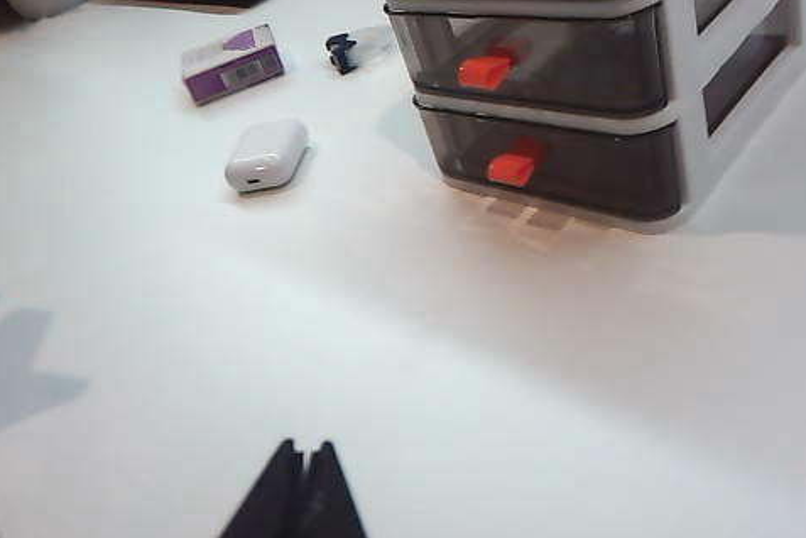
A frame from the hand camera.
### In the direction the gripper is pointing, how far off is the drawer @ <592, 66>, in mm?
210 mm.

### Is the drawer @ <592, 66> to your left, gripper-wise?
No.

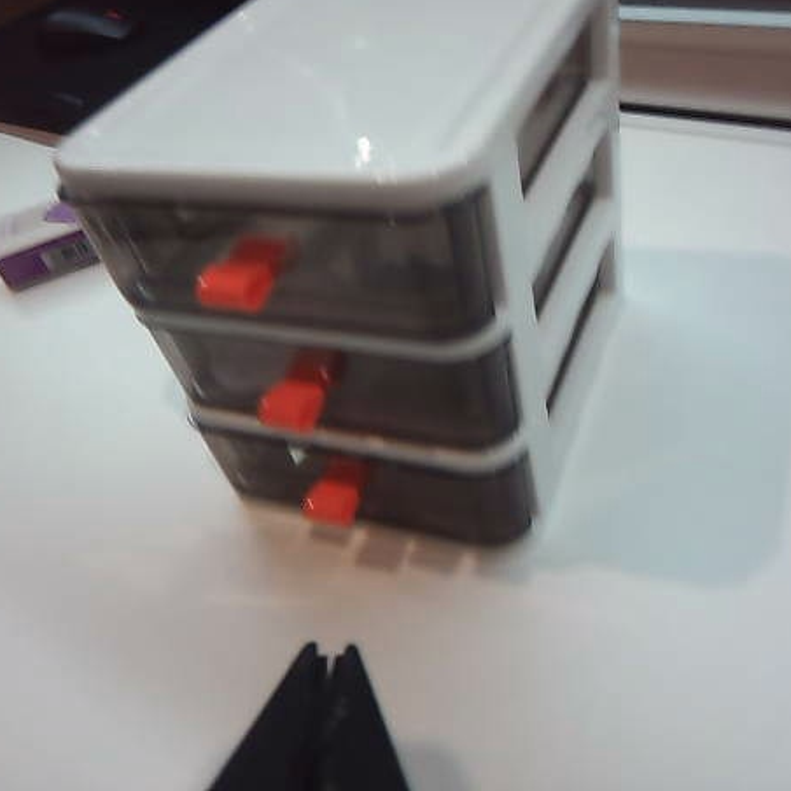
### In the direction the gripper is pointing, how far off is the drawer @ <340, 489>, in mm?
156 mm.

